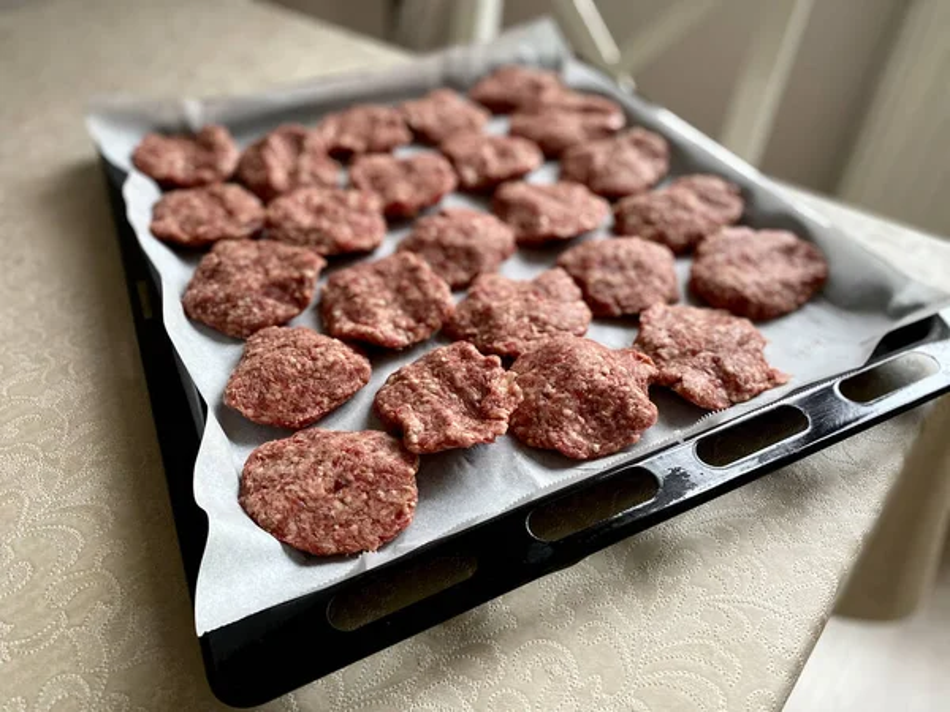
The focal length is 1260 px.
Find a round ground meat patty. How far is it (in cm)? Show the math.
Position in the image: (331, 489)
Endpoints: (239, 492), (417, 491)
Span in pixels = √((417 - 239)² + (492 - 491)²) = 178 px
Real span ≈ 7.9 cm
Depth = focal length · real span / span in pixels = 1260 · 7.9 / 178 = 55.9 cm
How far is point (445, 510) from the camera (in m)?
0.563
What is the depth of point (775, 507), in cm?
57.4
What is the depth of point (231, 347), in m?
0.634
